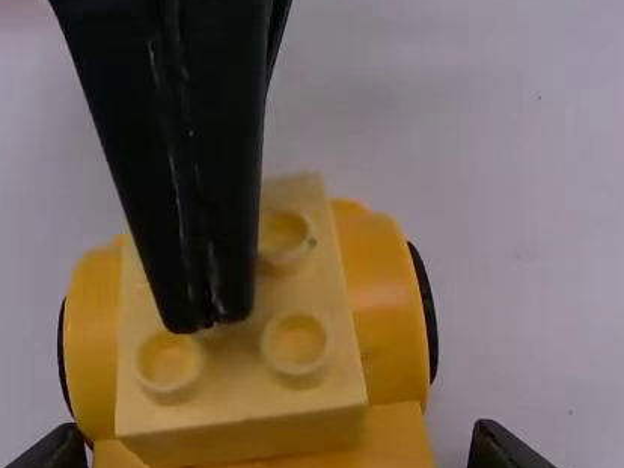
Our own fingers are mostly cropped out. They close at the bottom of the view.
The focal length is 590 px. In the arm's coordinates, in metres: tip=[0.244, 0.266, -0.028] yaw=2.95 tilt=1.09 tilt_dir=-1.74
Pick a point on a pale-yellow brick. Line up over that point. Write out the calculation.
Pale-yellow brick: at (284, 301)
Where the gripper would land: (281, 458)
Error right in the picture ≈ 0.002 m
Error up in the picture ≈ 0.013 m
Picture right, in the arm's axes = (cos(yaw), sin(yaw)) = (cos(2.95), sin(2.95)) = (-0.982, 0.190)
Picture up, in the arm's axes = (-sin(yaw), cos(yaw)) = (-0.190, -0.982)
Move = error right × picture right + error up × picture up = 0.002 × (-0.982, 0.190) + 0.013 × (-0.190, -0.982) = (-0.004, -0.012) m
Target = tip + move = (0.244, 0.266) + (-0.004, -0.012) = (0.240, 0.254) m
Length of the move = √((-0.004)² + (-0.012)²) = 0.013 m
Lined up before moving (within 0.02 m)? 0.013 < 0.02, so yes
